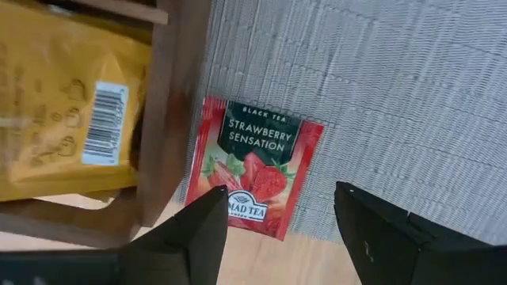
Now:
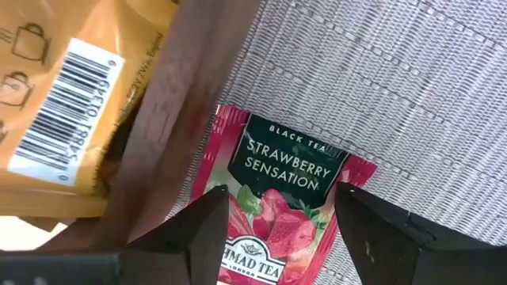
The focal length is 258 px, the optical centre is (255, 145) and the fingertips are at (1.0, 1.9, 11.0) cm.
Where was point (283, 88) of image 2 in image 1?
[230, 80]
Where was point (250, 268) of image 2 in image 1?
[243, 212]
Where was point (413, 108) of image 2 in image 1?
[326, 76]
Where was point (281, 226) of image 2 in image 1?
[260, 179]
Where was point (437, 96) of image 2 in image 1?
[340, 64]
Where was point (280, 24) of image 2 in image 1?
[217, 36]
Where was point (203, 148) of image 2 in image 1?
[197, 131]
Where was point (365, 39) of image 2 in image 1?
[280, 34]
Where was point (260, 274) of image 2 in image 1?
[250, 215]
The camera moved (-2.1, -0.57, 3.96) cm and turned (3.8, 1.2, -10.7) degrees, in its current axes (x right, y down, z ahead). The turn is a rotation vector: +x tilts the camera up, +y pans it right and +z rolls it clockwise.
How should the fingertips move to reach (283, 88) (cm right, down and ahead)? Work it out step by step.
Match in image 1: (230, 80)
Lens distortion: small
With the camera's turn undone = (230, 80) rotated by (-3.8, -1.2, 10.7) degrees = (236, 94)
Disparity in x = 236 - 283 = -47 px
Pixels from centre = 236 - 255 = -19 px
Depth = (focal length * move right - pixels from centre * move ahead) / disparity = (258 * (-2.1) - (-19) * 3.96) / (-47) = (-541.8 - (-75.24)) / (-47) = -466.56 / (-47) = 9.9 cm
Right of the camera = (x - centre x) * depth / focal length = (283 - 255) * 9.9 / 258 = 1.1 cm
Down from the camera = (y - centre y) * depth / focal length = (88 - 145) * 9.9 / 258 = -2.2 cm
Offset = (right, down, depth) - fingertips = (1.1, -2.2, 9.9) - (1.0, 1.9, 11.0) = (0.1, -4.1, -1.1) cm
Between the fingers? no
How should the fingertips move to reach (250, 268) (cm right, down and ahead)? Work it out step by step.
Match in image 1: (243, 212)
Lens distortion: small
With the camera's turn undone = (243, 212) rotated by (-3.8, -1.2, 10.7) degrees = (223, 227)
Disparity in y = 227 - 268 = -41 px
Pixels from centre = 227 - 145 = 82 px
Depth = (focal length * move down - pixels from centre * move ahead) / disparity = (258 * (-0.57) - 82 * 3.96) / (-41) = (-147.06 - 324.72) / (-41) = -471.78 / (-41) = 11.5 cm
Right of the camera = (x - centre x) * depth / focal length = (250 - 255) * 11.5 / 258 = -0.2 cm
Down from the camera = (y - centre y) * depth / focal length = (268 - 145) * 11.5 / 258 = 5.5 cm
Offset = (right, down, depth) - fingertips = (-0.2, 5.5, 11.5) - (1.0, 1.9, 11.0) = (-1.2, 3.6, 0.5) cm
Between the fingers? no
